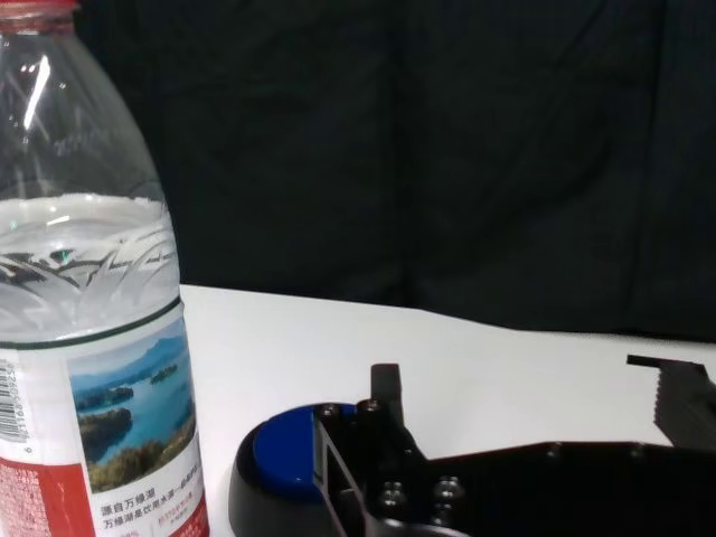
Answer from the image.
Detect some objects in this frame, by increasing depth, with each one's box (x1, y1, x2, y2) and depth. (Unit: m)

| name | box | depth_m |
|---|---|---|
| clear plastic water bottle | [0, 0, 209, 537] | 0.187 |
| blue push button | [253, 405, 321, 502] | 0.292 |

